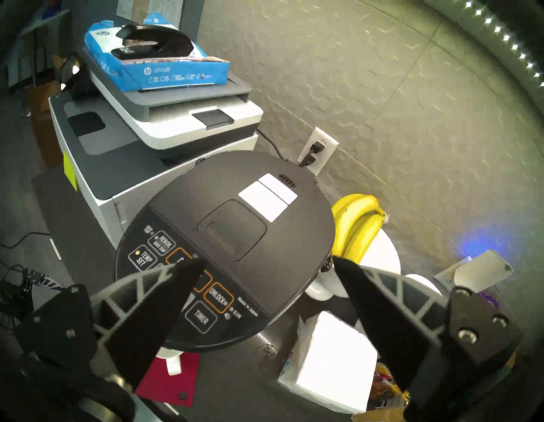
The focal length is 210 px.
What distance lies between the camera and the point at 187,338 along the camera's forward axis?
0.150 meters

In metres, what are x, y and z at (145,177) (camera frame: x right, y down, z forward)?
(-0.212, -0.050, 0.341)

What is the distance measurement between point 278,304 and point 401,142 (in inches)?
17.25

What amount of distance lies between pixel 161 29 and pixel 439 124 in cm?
57.0

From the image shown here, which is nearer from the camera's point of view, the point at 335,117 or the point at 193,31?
the point at 335,117

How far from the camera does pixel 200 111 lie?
0.387 m

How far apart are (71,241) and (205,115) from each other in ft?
1.445

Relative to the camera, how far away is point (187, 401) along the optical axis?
0.323m

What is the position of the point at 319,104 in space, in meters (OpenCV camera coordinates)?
(0.126, -0.254, 0.496)

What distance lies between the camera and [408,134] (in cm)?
41.1

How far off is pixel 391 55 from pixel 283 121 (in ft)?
1.017

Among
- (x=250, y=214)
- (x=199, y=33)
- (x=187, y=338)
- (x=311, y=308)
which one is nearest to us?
(x=187, y=338)

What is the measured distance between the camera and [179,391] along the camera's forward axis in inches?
12.97

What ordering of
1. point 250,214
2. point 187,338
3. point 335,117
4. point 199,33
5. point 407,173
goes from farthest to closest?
point 199,33, point 335,117, point 407,173, point 250,214, point 187,338

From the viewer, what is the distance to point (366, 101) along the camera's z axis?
0.432m

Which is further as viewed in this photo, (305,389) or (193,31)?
(193,31)

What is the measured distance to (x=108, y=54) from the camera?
28.4 centimetres

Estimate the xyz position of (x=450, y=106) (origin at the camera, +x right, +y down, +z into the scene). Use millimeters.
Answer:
(355, -196, 335)

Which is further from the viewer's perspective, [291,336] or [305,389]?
[291,336]

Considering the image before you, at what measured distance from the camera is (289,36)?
45.2cm

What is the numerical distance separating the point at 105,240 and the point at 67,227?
111 millimetres

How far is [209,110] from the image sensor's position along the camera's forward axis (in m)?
0.399

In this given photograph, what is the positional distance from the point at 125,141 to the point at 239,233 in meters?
0.334
